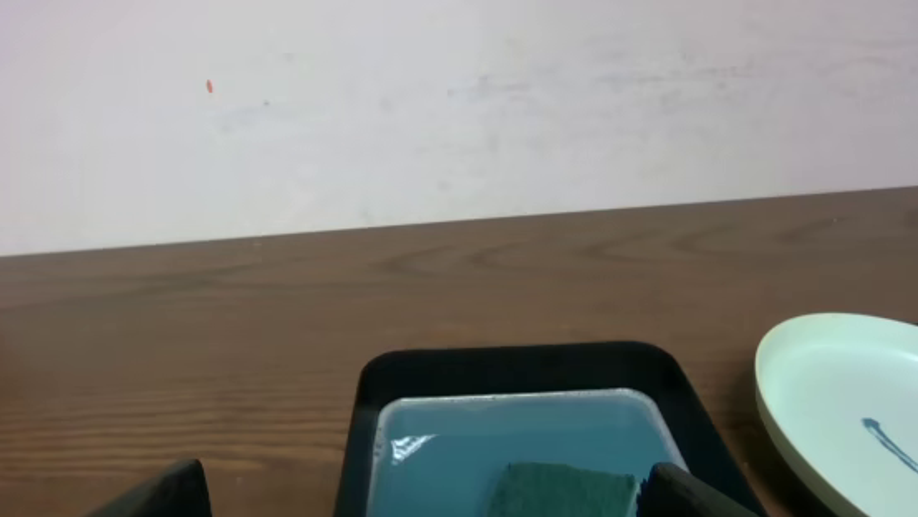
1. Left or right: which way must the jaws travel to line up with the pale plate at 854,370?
Right
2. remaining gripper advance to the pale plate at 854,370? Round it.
19 centimetres
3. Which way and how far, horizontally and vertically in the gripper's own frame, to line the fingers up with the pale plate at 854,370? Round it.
Right 25 centimetres, down 10 centimetres
